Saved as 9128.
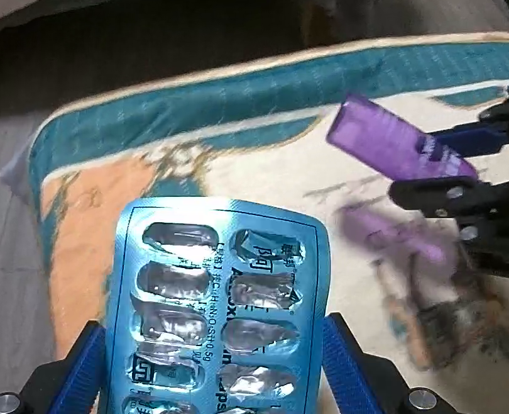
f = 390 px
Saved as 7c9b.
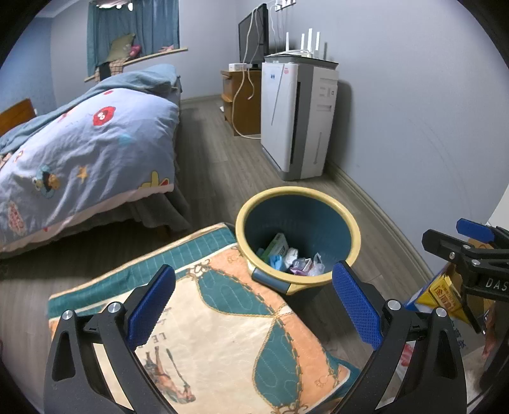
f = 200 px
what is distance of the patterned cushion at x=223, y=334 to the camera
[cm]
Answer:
Approximately 26 cm.
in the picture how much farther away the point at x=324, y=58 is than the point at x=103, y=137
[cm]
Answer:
Approximately 38 cm.
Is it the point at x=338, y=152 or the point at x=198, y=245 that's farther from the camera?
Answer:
The point at x=338, y=152.
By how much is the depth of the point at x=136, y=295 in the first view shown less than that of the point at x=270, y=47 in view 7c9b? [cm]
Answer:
81 cm.
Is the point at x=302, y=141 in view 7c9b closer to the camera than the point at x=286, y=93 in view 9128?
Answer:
No.
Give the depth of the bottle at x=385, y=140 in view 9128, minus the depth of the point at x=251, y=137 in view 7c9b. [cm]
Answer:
-121 cm.
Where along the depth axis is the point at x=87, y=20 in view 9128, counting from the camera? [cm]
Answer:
Approximately 71 cm.
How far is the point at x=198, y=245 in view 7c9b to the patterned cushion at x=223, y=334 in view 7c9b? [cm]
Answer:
Approximately 18 cm.
